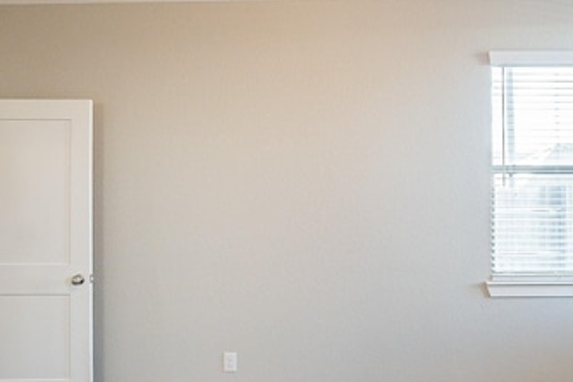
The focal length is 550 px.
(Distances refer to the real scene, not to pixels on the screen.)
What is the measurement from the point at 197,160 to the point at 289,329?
121 cm

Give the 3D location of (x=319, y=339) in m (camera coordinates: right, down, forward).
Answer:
(0.21, 0.93, 3.48)

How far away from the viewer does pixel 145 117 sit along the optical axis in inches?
141

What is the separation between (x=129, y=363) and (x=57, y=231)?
94cm

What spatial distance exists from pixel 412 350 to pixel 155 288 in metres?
1.65

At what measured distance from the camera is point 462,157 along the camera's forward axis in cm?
336

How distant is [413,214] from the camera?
3.40m

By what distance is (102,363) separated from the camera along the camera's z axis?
11.9ft

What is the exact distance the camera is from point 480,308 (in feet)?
11.0

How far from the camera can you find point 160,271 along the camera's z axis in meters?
3.59

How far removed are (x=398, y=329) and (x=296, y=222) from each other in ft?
3.01

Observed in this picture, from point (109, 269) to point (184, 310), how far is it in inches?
21.4

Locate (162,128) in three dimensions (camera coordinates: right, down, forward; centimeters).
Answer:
(-77, -40, 358)

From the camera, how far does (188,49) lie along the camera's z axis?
356 cm

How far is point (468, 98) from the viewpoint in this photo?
3.35m

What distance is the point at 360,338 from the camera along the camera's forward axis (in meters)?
3.45

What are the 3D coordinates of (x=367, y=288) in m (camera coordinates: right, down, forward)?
(0.51, 0.60, 3.44)

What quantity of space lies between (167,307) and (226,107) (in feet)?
4.28
